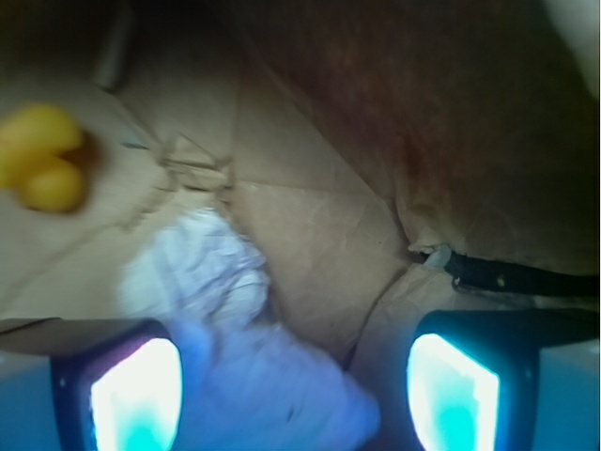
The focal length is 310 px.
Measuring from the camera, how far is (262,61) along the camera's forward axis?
108 millimetres

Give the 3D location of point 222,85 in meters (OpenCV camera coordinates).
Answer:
(-0.022, -0.051, 0.108)

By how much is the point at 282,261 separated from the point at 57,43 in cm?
10.9

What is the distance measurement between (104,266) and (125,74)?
66mm

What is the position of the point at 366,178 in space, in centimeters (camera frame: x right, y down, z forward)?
(3.1, -2.0, 11.6)

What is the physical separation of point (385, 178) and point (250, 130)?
52mm

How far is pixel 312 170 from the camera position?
0.114m

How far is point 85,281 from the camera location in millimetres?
99

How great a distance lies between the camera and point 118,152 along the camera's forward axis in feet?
0.340

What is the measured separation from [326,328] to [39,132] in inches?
4.26

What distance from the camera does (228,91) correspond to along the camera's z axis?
0.109 metres

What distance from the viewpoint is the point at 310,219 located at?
11.3 centimetres

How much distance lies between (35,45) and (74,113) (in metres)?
0.028

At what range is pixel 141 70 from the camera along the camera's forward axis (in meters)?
0.104

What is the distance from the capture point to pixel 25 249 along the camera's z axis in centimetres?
9.6

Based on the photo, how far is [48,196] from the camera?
0.285 ft

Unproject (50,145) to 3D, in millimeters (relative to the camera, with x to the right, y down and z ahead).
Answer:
(-65, -24, 82)
